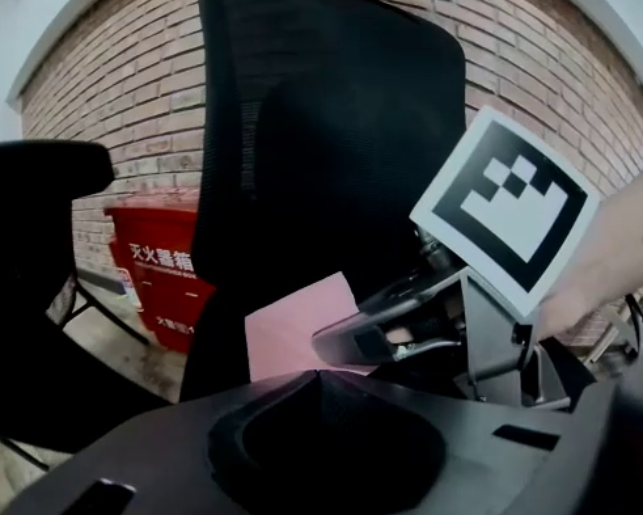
How far is point (404,167) from me, looking through this camera in centimetres? Answer: 29
point (466,239) further than 12 centimeters from cam Answer: No
how far behind point (316,294), depth-wise, is point (411,197) in centimetres? Answer: 14
Estimate the camera's range to point (389,205). (in centimetres) Answer: 30
Between point (316,294) and point (411,197), what's the distance in centimetres? Answer: 24
So how far away from us is point (413,194) in this picture in centimetres? Answer: 31
